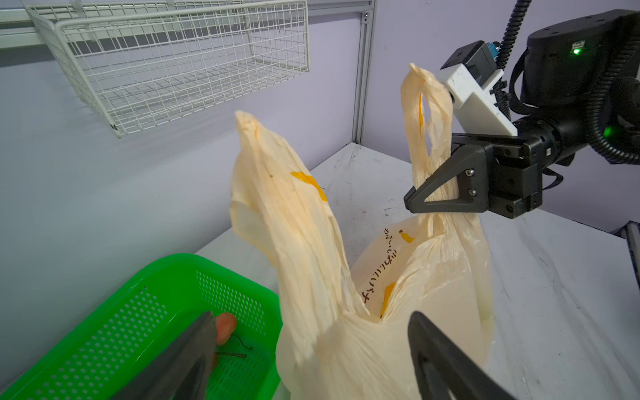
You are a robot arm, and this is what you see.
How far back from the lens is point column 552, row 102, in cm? 21.2
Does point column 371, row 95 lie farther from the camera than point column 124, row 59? yep
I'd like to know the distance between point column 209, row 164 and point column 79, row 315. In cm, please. 32.3
